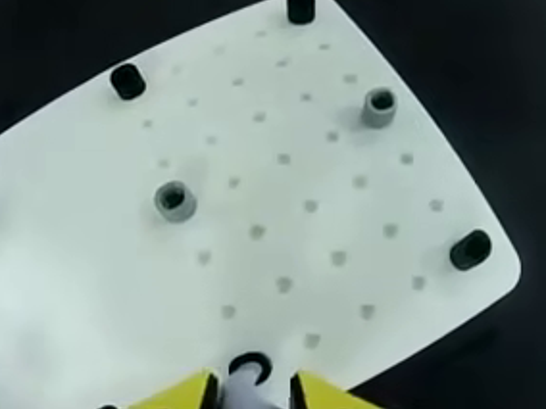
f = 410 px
Input: Between the spot at column 225, row 288 and the spot at column 452, row 131, which is at greater depth?
Output: The spot at column 452, row 131.
Input: Can you tell how far the spot at column 477, row 158 is from the camera (metres)?
Output: About 0.148m.
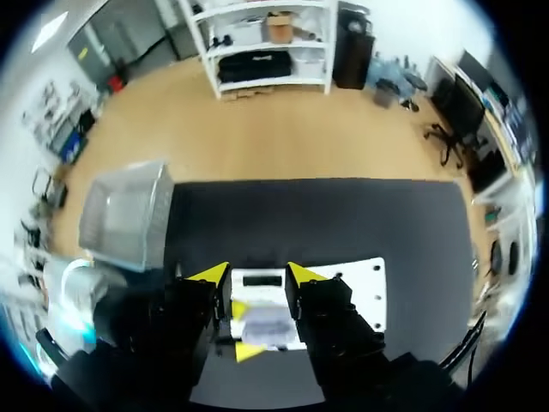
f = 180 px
Input: Between the spot at column 247, row 133 and the spot at column 381, row 210, which is at greater depth?
Output: The spot at column 247, row 133.
Input: Can you tell how far the spot at column 159, row 201 is from the camera (metres)?
Output: About 0.351m.
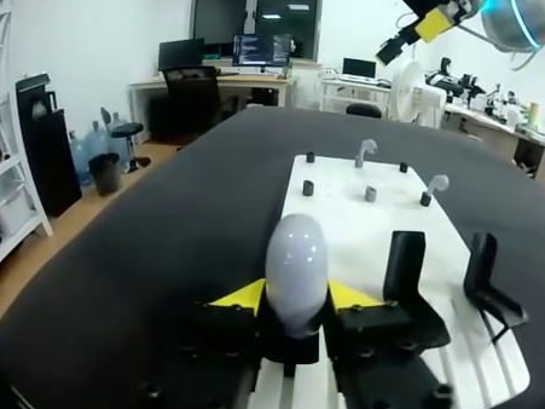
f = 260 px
Input: Between the earbud case at column 294, row 269 and the spot at column 273, row 211, which is at greater depth?
Output: The spot at column 273, row 211.
Input: Can you tell how far the spot at column 468, row 272 is from the camera (metres)?
Output: About 0.124m.
